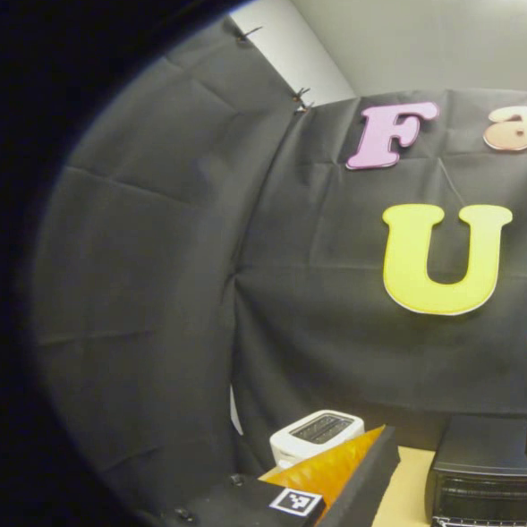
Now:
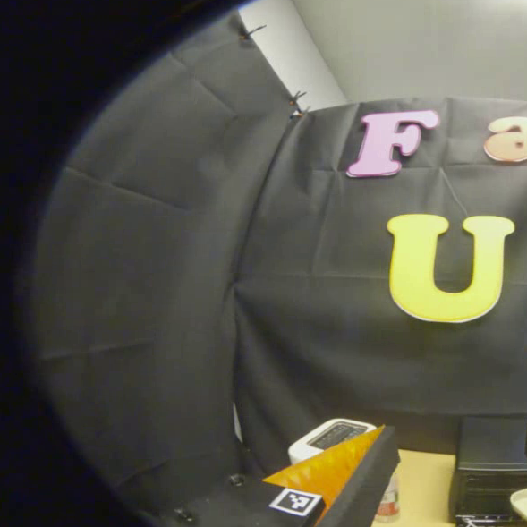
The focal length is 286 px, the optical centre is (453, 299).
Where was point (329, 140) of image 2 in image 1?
[330, 134]
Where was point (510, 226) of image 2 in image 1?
[508, 215]
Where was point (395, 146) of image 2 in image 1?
[394, 137]
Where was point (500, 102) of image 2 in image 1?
[502, 92]
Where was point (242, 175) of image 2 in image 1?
[242, 171]
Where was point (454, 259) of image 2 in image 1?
[449, 249]
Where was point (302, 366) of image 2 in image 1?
[298, 358]
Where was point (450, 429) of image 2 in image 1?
[438, 427]
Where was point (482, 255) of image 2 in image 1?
[478, 245]
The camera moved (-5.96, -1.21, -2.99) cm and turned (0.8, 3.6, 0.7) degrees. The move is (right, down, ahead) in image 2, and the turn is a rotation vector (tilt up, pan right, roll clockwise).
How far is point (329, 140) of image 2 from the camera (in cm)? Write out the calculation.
Match in image 1: (330, 134)
Lens distortion: too large to triangulate
Depth by eye ≈ 85.7 cm
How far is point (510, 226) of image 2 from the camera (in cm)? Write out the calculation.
Match in image 1: (508, 215)
Lens distortion: too large to triangulate
Depth by eye ≈ 81.9 cm
